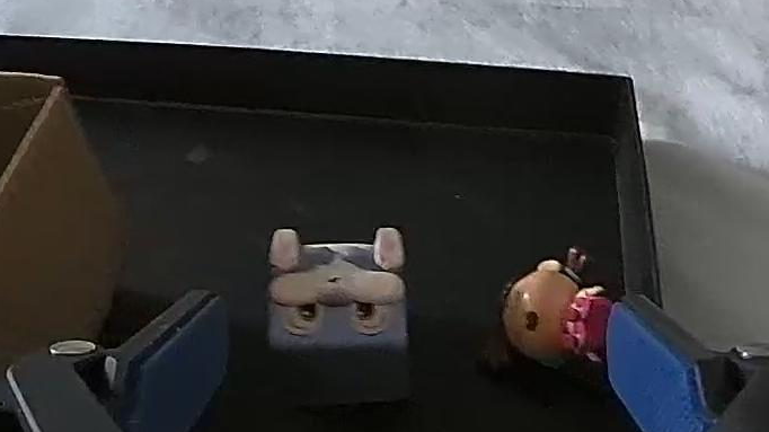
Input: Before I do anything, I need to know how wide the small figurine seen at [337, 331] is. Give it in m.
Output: approximately 0.040 meters
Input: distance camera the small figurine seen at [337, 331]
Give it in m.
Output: approximately 0.234 meters
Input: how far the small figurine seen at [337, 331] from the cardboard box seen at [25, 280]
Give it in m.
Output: approximately 0.089 meters
